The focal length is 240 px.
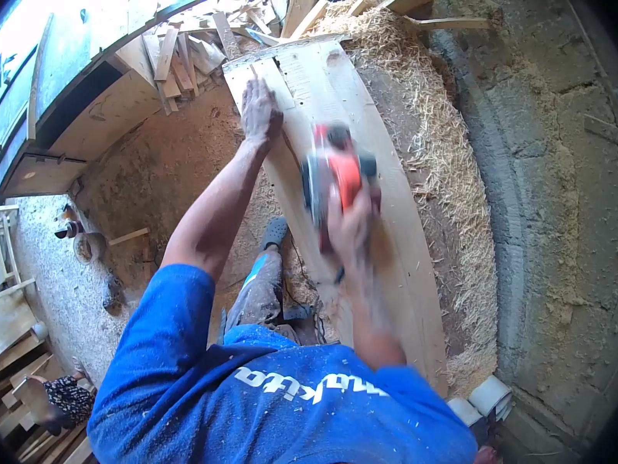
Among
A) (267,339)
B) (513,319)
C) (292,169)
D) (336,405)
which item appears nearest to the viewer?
(336,405)

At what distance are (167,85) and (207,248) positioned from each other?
1101 millimetres

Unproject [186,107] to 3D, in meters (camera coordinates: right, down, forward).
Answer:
(-0.702, -0.717, 1.094)

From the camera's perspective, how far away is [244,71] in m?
0.451

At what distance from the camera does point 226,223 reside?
31.8 cm

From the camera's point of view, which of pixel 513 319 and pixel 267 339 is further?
pixel 513 319

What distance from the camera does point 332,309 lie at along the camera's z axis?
21.60 inches

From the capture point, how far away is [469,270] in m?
0.623

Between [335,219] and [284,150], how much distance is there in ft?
0.674

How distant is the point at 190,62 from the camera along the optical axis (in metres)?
0.887

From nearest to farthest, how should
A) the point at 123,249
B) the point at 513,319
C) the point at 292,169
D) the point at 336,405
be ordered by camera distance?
the point at 336,405 < the point at 292,169 < the point at 513,319 < the point at 123,249

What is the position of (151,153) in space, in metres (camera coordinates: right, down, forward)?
(-0.931, -0.467, 1.125)

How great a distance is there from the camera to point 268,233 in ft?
4.205

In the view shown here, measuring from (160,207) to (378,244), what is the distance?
1.244 meters

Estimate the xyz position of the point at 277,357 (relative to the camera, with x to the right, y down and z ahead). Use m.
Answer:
(-0.045, 0.186, 0.315)

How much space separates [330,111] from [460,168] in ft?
1.348

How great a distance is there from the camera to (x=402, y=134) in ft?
1.790

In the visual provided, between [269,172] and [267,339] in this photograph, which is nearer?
[269,172]

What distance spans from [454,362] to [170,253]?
96.5cm

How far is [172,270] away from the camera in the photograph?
0.229m

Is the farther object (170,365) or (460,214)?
(460,214)

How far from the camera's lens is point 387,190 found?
0.524 metres

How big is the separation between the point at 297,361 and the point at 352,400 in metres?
0.114
